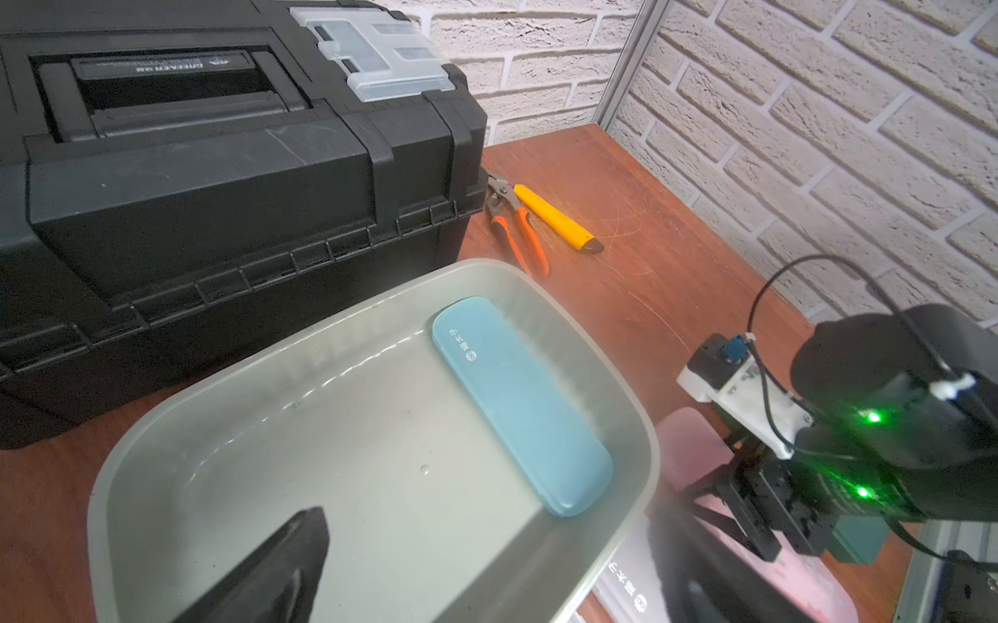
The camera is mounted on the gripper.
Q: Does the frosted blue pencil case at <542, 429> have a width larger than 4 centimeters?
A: Yep
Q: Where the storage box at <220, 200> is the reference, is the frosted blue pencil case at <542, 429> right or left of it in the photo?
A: Right
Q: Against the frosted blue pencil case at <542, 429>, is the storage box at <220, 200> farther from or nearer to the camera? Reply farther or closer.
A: Closer
